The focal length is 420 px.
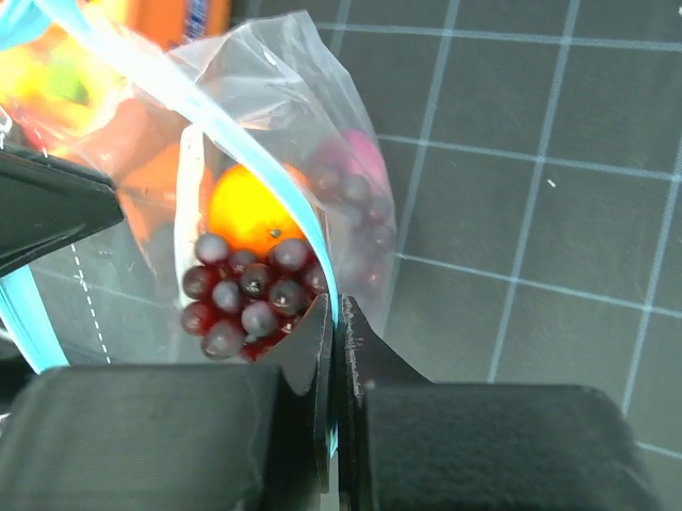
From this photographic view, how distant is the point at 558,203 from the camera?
0.358 metres

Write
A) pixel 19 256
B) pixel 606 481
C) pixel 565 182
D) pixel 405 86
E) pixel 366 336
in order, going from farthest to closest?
pixel 405 86
pixel 565 182
pixel 19 256
pixel 366 336
pixel 606 481

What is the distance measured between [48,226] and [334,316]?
3.75 inches

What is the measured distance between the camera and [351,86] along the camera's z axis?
0.403 metres

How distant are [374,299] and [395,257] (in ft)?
0.150

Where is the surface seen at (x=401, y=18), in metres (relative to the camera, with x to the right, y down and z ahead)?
(0.057, -0.232, 0.407)

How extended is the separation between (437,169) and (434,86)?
8.0cm

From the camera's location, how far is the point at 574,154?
14.07 inches

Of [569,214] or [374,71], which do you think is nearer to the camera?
[569,214]

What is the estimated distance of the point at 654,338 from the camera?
0.333m

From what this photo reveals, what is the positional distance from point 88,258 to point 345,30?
1.269 ft

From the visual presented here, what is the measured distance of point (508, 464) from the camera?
3.0cm

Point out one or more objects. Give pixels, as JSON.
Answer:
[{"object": "orange fruit", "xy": [247, 213]}]

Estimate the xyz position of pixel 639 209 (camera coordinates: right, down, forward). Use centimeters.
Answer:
(24.6, -3.8, 34.2)

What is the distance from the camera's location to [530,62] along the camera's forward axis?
1.220 feet

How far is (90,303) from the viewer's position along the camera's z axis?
0.483 meters

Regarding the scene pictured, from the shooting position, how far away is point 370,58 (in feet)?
1.352

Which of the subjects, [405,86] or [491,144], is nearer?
[491,144]
